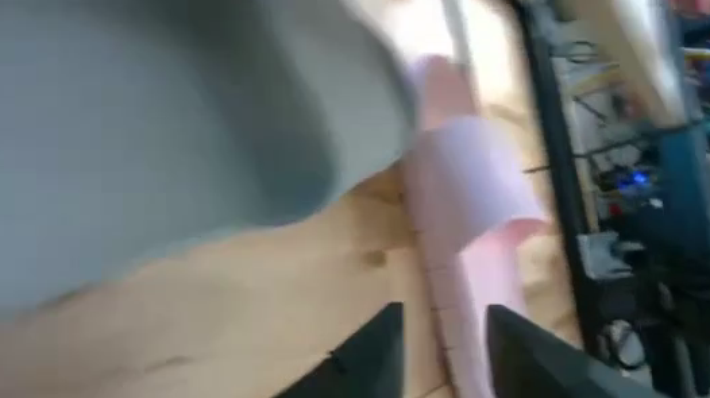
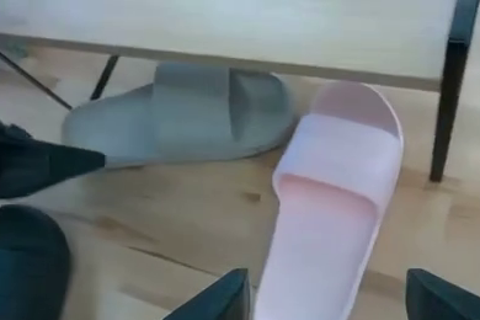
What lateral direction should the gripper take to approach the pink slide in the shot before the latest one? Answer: right
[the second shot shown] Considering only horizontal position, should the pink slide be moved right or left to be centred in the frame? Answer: left
